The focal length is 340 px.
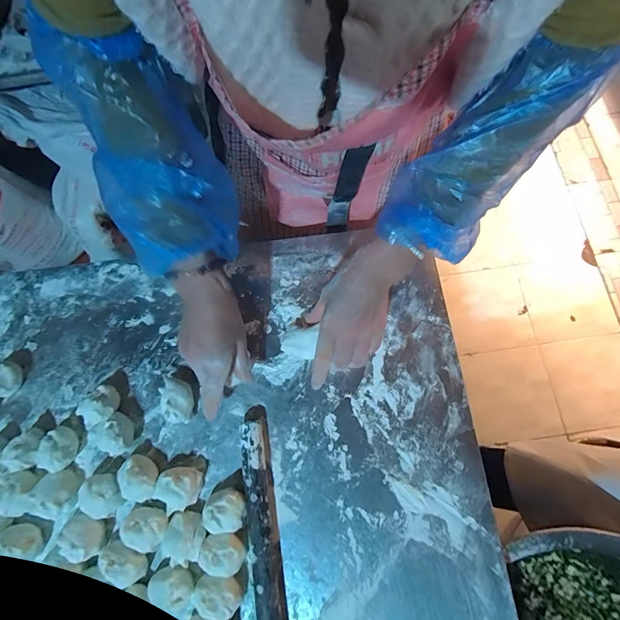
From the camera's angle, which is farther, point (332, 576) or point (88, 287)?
point (88, 287)

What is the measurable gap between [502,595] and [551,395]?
3.164ft

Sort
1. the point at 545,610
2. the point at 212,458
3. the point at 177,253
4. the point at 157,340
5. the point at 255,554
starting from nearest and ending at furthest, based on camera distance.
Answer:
the point at 177,253 < the point at 255,554 < the point at 212,458 < the point at 157,340 < the point at 545,610

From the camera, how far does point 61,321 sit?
49.2 centimetres

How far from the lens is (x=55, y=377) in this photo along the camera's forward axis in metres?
0.469

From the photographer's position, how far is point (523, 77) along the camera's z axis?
0.844 ft

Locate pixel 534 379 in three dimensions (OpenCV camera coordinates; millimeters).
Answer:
(758, 234, 1165)

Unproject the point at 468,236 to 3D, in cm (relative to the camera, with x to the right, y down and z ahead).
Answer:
(16.3, -7.5, 35.4)

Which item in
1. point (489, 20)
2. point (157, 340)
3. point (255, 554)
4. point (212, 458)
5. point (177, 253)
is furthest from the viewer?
point (157, 340)

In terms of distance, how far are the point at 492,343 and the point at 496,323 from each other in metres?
0.070

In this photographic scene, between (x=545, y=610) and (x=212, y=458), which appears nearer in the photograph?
(x=212, y=458)

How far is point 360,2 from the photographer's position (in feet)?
0.648

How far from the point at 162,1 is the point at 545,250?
1433mm

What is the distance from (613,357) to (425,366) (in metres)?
1.178

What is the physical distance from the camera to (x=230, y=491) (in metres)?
0.404

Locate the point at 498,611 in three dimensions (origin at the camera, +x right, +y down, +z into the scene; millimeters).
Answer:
(209, 333, 381)

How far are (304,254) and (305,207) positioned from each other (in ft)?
0.309

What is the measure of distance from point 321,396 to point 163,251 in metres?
0.260

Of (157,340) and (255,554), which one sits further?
(157,340)

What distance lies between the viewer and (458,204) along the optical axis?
330 millimetres

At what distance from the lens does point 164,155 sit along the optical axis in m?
0.309

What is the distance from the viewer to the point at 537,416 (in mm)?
1126

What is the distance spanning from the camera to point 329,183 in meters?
0.453
